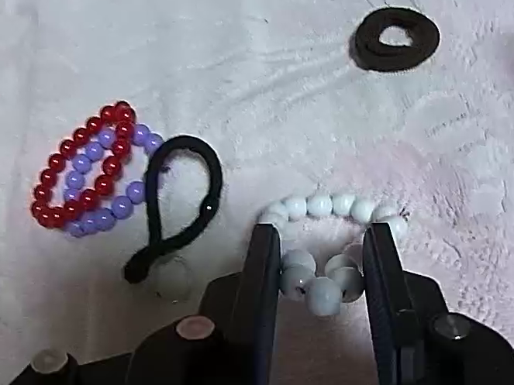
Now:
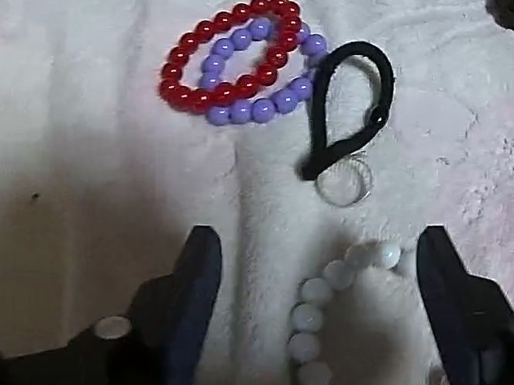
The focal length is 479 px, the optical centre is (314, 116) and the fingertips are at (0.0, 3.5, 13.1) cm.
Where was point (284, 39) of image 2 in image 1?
[117, 148]
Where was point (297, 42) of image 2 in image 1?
[133, 147]
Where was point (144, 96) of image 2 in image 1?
[25, 217]
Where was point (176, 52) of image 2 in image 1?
[45, 173]
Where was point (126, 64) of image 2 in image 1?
[12, 190]
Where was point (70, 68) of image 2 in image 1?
out of view
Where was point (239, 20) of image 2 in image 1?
[92, 133]
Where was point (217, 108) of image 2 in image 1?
[71, 222]
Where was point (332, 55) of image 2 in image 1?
[154, 155]
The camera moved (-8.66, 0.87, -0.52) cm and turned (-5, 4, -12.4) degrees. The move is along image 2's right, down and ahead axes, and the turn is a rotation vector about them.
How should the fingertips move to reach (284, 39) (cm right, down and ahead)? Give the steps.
Same point in image 1: (117, 148)
Lens distortion: noticeable, but triangulation still works here
With the camera's turn undone = (117, 148) rotated by (5, -4, 12.4) degrees = (79, 59)
Shift in x = 79 − 284 = -205 px
Pixels from centre = 79 − 314 = -235 px
Depth = (focal length × move right − pixels from centre × move ahead) / shift = (479 × (-8.66) − (-235) × (-0.52)) / (-205) = (-4148.14 − 122.2) / (-205) = -4270.34 / (-205) = 20.8 cm
Right of the camera = (x − centre x) × depth / focal length = (284 − 314) × 20.8 / 479 = -1.3 cm
Down from the camera = (y − centre y) × depth / focal length = (39 − 116) × 20.8 / 479 = -3.3 cm
From the fingertips = (right, down, depth) − fingertips = (-1.3, -3.3, 20.8) − (0.0, 3.5, 13.1) = (-1.3, -6.8, 7.7) cm
Between the fingers? no
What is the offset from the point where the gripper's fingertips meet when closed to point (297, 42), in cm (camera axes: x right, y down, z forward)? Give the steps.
Same point in image 1: (133, 147)
Lens distortion: small
With the camera's turn undone = (133, 147) rotated by (5, -4, 12.4) degrees = (96, 61)
Shift in x = 96 − 297 = -201 px
Pixels from centre = 96 − 314 = -218 px
Depth = (focal length × move right − pixels from centre × move ahead) / shift = (479 × (-8.66) − (-218) × (-0.52)) / (-201) = (-4148.14 − 113.36) / (-201) = -4261.5 / (-201) = 21.2 cm
Right of the camera = (x − centre x) × depth / focal length = (297 − 314) × 21.2 / 479 = -0.8 cm
Down from the camera = (y − centre y) × depth / focal length = (42 − 116) × 21.2 / 479 = -3.3 cm
From the fingertips = (right, down, depth) − fingertips = (-0.8, -3.3, 21.2) − (0.0, 3.5, 13.1) = (-0.8, -6.8, 8.1) cm
Between the fingers? no
